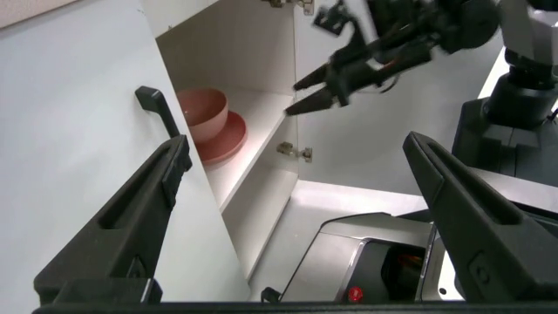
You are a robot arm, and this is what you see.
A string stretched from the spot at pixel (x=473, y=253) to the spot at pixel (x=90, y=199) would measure 260 mm.
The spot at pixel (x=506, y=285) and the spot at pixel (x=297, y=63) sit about 602 mm from each other.
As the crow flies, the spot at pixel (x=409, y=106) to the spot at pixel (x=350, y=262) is 362 mm.
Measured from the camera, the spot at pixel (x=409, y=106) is 625 mm away.
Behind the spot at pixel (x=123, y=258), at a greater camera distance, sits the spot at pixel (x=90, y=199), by 160 mm.
